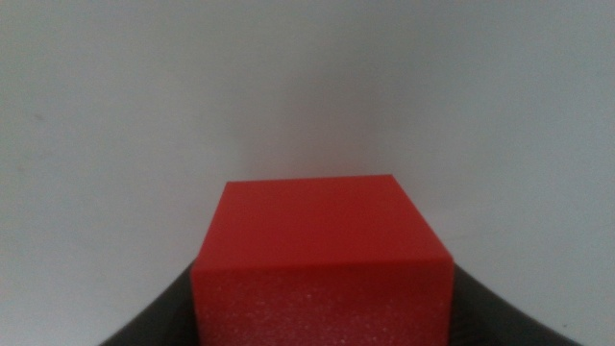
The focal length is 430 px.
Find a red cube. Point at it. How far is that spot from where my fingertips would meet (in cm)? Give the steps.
Where the fingertips would meet: at (325, 279), depth ≈ 11.9 cm
Red cube: at (323, 267), depth ≈ 8.1 cm
Ahead = object depth - fingertip depth = 8.1 - 11.9 = -3.8 cm
Right of the fingertips ≈ -0.2 cm
Down from the fingertips ≈ -1.1 cm
Distance = sqrt(ahead^2 + right^2 + down^2) = sqrt((-3.8)^2 + (-0.2)^2 + (-1.1)^2) = 4.0 cm
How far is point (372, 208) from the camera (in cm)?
10.7
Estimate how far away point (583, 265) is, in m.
0.16
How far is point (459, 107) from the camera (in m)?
0.14
